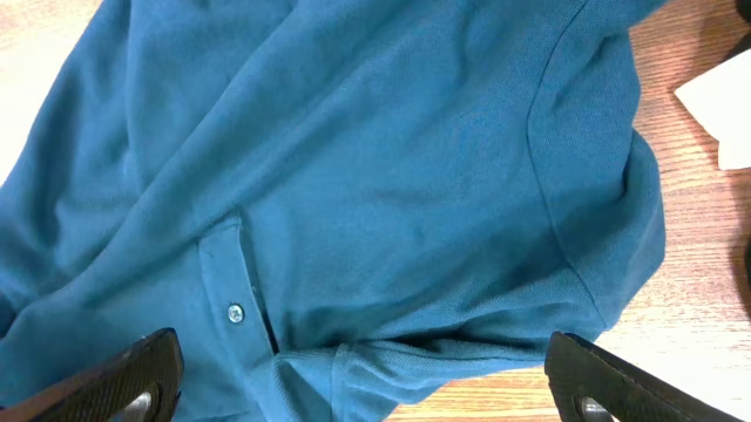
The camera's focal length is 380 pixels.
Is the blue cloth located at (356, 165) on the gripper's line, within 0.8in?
yes
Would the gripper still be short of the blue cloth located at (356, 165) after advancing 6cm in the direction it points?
yes
